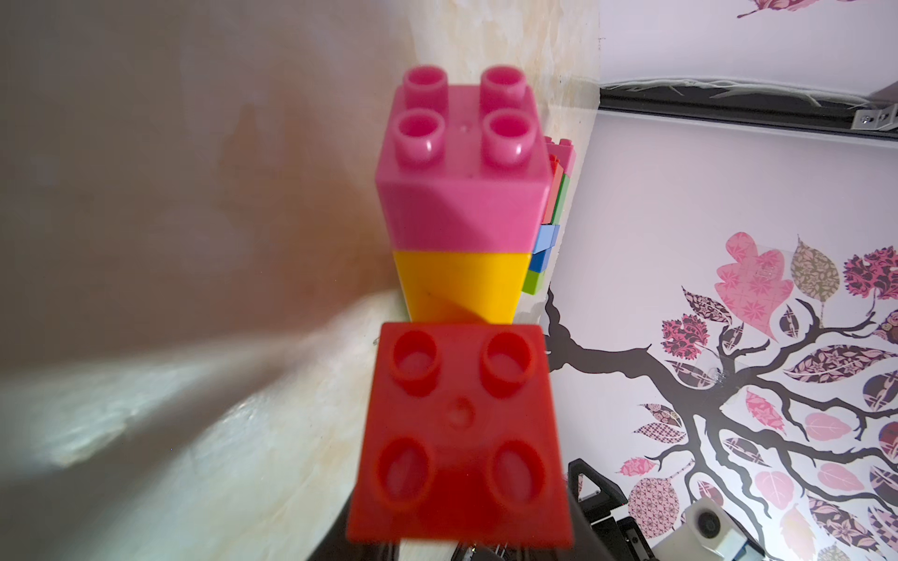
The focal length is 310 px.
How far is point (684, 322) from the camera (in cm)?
62.8
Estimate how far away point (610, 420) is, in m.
0.694
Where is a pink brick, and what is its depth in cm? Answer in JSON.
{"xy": [463, 166], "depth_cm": 6.0}
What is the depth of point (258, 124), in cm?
6.5
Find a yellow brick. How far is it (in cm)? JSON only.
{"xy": [456, 287], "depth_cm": 8.2}
